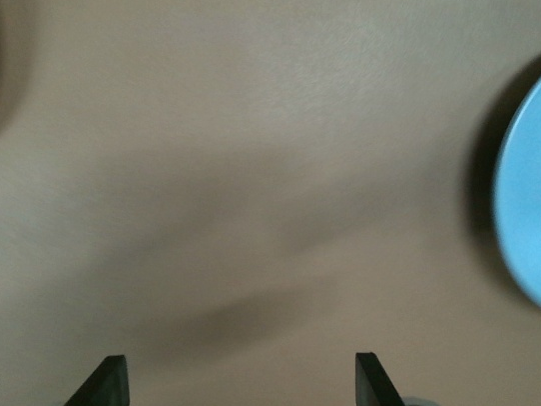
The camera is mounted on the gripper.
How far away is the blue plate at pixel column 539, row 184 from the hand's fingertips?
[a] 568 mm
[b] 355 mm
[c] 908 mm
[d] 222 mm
[d] 222 mm
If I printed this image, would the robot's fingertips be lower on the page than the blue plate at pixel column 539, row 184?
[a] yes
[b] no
[a] yes
